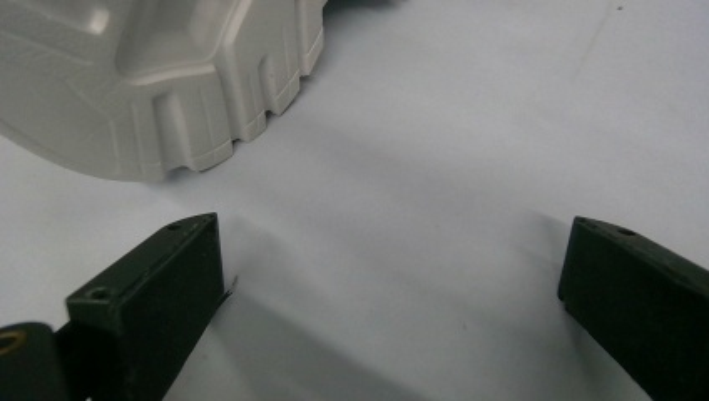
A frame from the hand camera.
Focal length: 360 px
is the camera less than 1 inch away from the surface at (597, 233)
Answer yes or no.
no
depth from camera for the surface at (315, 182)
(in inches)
4.5
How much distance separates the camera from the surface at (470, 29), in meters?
0.142
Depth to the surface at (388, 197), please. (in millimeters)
112
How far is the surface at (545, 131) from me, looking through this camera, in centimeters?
12.1
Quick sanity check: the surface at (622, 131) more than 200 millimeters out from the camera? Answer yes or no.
no
